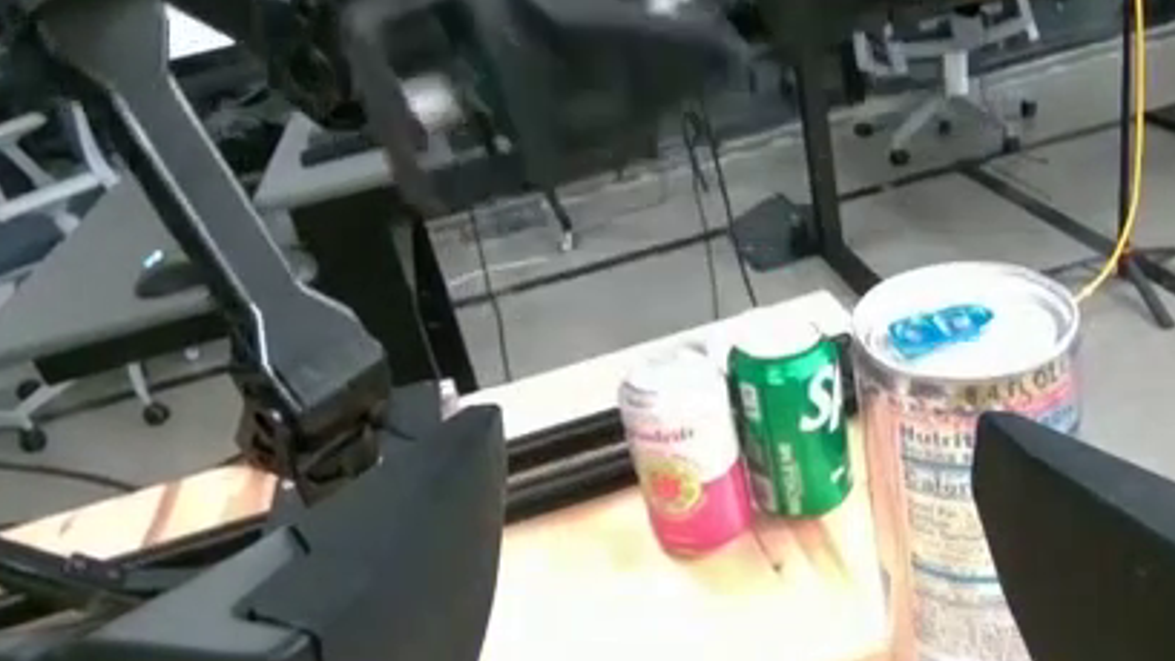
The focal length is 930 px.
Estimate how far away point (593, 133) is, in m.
0.240
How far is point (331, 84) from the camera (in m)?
0.364
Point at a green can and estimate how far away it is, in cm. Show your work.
Location: (782, 357)
Edge pixels: (781, 321), (799, 516)
Span in the image = √((799 - 781)² + (516 - 321)²) = 196 px
Physical span ≈ 12.2 cm
Distance from the camera = focal length × physical span / span in the image = 930 × 12.2 / 196 = 57.9 cm
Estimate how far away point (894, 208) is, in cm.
311.3
